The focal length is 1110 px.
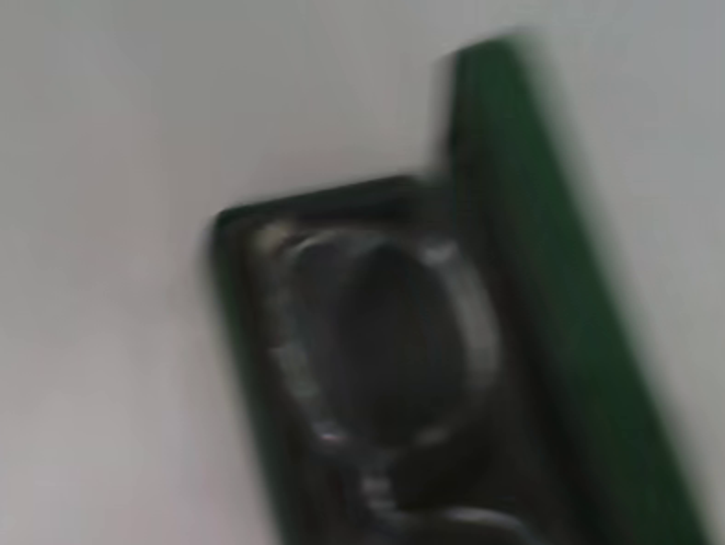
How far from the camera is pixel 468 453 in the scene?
0.276 m

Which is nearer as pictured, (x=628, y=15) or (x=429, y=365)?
(x=429, y=365)

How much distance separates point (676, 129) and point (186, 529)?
19.2 cm

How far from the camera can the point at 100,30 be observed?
1.032 feet

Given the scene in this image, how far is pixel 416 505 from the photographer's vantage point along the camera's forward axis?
269 millimetres

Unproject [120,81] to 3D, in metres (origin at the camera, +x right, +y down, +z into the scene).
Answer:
(-0.067, -0.053, 0.310)

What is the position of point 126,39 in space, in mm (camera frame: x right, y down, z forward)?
(-67, -66, 316)

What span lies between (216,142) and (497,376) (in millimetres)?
101

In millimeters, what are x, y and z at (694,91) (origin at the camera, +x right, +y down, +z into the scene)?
(102, -56, 357)

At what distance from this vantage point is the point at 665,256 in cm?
33.1

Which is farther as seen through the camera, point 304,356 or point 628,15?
point 628,15

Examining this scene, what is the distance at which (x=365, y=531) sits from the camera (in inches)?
10.49

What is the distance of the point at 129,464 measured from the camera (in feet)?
0.891

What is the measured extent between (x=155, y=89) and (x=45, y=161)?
38mm

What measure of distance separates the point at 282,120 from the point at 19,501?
0.420 ft

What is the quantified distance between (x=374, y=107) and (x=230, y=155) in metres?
0.046

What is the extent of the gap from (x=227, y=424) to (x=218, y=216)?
0.190 ft

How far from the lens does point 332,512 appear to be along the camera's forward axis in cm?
27.0

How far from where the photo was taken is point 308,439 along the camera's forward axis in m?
0.275

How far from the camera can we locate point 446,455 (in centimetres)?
27.5
